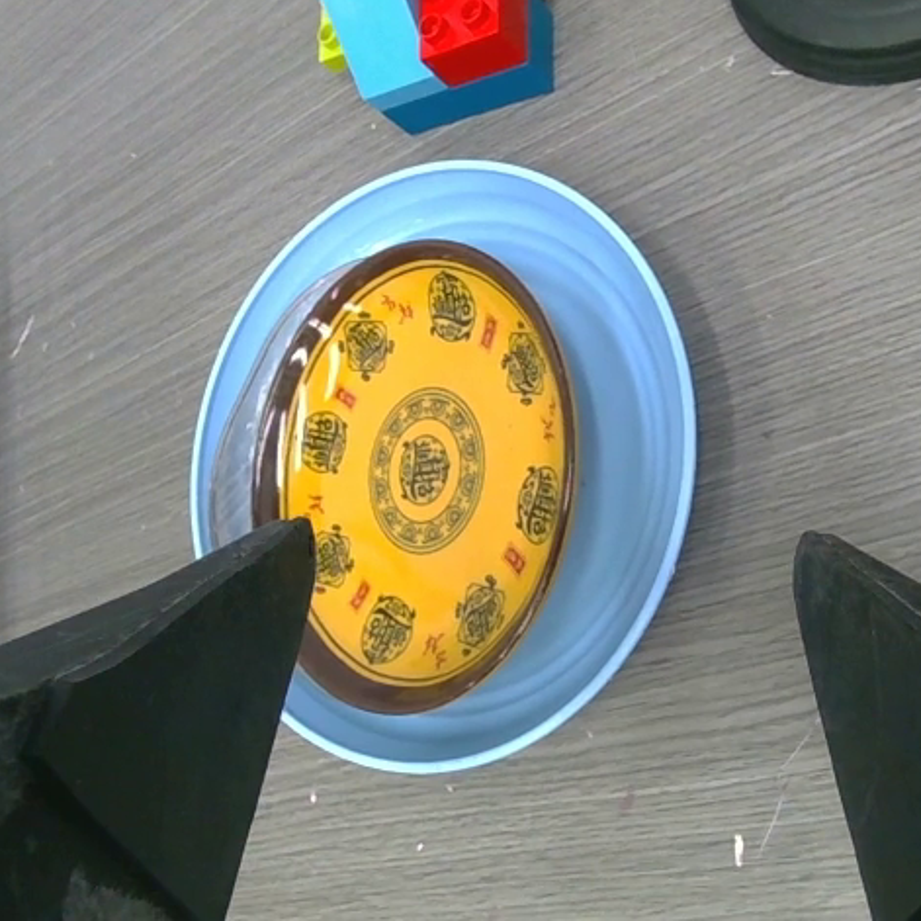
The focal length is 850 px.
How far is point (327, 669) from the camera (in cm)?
28.2
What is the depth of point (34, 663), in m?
0.084
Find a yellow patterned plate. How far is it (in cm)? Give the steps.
Position in the image: (417, 446)
Opposite edges: (415, 243), (415, 710)
Span in pixels = 710 - 243 = 467 px
Actual span ≈ 14.8 cm
Distance = focal length × actual span / span in pixels = 850 × 14.8 / 467 = 26.9 cm
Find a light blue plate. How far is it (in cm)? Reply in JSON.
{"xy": [493, 206], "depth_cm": 27.9}
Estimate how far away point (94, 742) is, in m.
0.083
